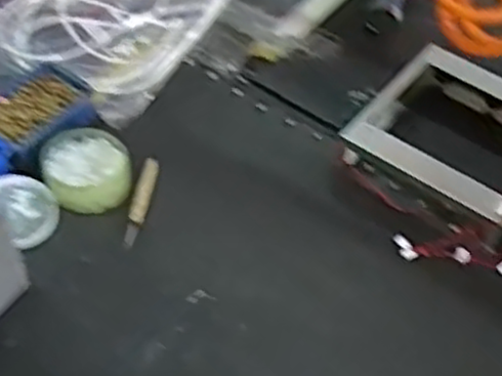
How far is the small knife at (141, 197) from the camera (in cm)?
90.9
